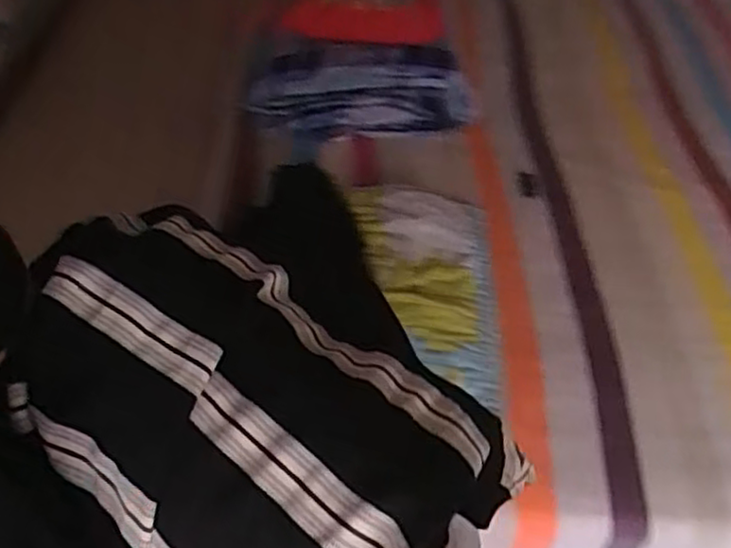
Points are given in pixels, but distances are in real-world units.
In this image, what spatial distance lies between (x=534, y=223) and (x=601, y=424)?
1.481ft

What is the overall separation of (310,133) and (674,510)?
0.93m

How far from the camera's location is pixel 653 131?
145.3 centimetres

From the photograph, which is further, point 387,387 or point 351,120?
point 351,120

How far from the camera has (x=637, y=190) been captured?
1.31 m

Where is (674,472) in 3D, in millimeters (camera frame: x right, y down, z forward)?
(481, 309, 1051)

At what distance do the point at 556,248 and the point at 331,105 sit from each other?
0.53 meters

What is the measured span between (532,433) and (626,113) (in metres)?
0.81

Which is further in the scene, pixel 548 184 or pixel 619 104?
pixel 619 104

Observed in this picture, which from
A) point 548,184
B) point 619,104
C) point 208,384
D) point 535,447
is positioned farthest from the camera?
point 619,104

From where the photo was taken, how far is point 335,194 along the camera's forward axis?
50.12 inches

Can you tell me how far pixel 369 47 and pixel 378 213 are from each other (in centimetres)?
34.1

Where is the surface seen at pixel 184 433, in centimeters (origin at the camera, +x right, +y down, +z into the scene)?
(-7.6, 6.7, 28.8)

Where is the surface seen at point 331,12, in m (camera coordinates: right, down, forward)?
(-0.068, -0.527, 1.398)

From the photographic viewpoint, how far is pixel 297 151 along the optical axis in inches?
52.91

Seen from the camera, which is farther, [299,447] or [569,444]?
[569,444]

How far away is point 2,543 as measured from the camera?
0.762ft

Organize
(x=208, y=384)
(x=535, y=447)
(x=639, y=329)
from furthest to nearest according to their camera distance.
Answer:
(x=639, y=329)
(x=535, y=447)
(x=208, y=384)

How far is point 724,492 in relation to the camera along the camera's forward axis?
3.339 ft

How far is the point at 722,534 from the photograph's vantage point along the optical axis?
99.3 cm

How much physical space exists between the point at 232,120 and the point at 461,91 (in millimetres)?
512

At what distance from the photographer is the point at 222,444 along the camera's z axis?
28.4cm

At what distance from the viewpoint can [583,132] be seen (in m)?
1.56
